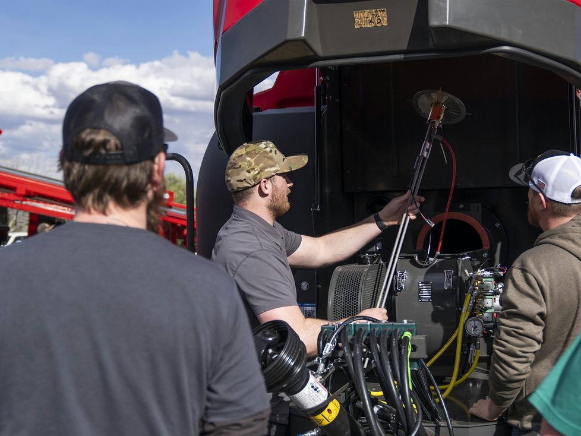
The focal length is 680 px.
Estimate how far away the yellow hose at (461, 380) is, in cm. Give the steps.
Edges: (479, 355), (441, 394)
Real size ≈ 25.1 cm
Apparent size = √((479 - 441)² + (394 - 355)²) = 54 px
Distance = focal length × real size / apparent size = 680 × 25.1 / 54 = 316.1 cm
